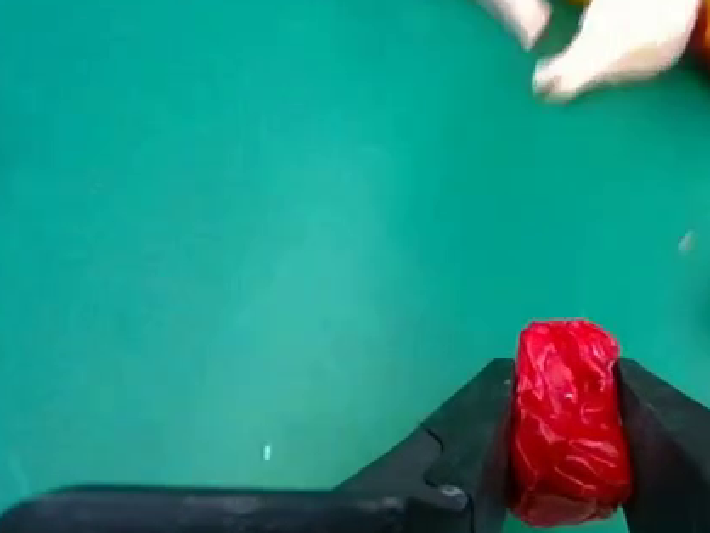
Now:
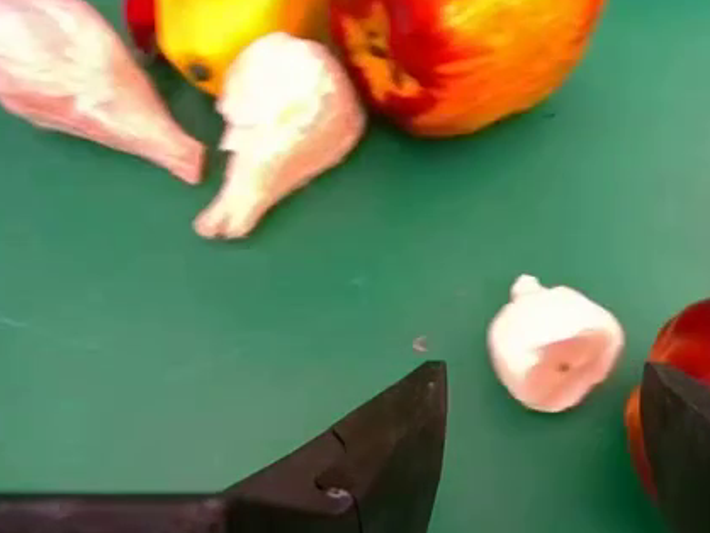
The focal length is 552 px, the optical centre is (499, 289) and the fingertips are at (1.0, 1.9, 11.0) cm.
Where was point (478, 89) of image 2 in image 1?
out of view
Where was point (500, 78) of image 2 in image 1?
out of view
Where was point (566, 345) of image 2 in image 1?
out of view
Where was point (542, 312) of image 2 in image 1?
out of view
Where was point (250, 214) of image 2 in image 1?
[583, 83]
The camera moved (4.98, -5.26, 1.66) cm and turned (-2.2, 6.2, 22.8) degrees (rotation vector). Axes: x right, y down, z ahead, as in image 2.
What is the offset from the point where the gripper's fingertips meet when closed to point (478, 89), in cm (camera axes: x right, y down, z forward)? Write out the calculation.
In image 1: out of view, so can't triangulate
Depth by eye: about 16.1 cm
Right of the camera = (x - centre x) * depth / focal length = (478 - 499) * 16.1 / 552 = -0.6 cm
Down from the camera = (y - centre y) * depth / focal length = (89 - 289) * 16.1 / 552 = -5.8 cm
Offset = (right, down, depth) - fingertips = (-0.6, -5.8, 16.1) - (1.0, 1.9, 11.0) = (-1.6, -7.7, 5.1) cm
Would closing now pinch that exact spot? no
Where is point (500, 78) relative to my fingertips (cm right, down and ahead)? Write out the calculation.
In image 1: out of view, so can't triangulate
Depth by eye: about 16.3 cm
Right of the camera = (x - centre x) * depth / focal length = (500 - 499) * 16.3 / 552 = 0.0 cm
Down from the camera = (y - centre y) * depth / focal length = (78 - 289) * 16.3 / 552 = -6.2 cm
Offset = (right, down, depth) - fingertips = (0.0, -6.2, 16.3) - (1.0, 1.9, 11.0) = (-1.0, -8.1, 5.3) cm
Would closing now pinch that exact spot? no
